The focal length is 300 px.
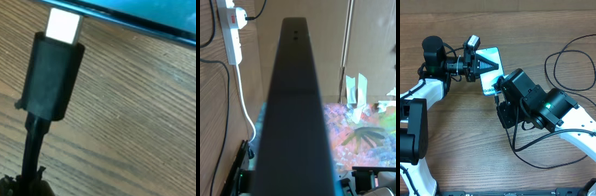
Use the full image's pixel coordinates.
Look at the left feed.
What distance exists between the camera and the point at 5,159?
288 mm

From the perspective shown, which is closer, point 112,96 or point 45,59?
point 45,59

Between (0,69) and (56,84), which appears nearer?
(56,84)

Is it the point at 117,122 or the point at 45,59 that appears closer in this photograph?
the point at 45,59

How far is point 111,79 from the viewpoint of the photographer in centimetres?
27.3

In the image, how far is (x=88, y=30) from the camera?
0.273 metres

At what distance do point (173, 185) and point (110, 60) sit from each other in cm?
11.8

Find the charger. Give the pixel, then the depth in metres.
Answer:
(51,72), 0.077 metres

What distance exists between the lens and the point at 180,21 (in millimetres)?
65

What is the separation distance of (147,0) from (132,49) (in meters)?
0.206

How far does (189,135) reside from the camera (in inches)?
10.59

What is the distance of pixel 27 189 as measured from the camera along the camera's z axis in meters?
0.082

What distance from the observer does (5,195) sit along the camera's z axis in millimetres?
77

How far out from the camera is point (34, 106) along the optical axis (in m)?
0.081

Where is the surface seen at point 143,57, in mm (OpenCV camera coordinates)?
(37, -35, 269)

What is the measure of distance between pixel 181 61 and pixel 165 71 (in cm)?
1.5

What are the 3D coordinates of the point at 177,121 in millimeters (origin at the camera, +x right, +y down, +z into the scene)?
(63, 19, 269)

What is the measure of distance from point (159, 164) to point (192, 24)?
0.727 feet
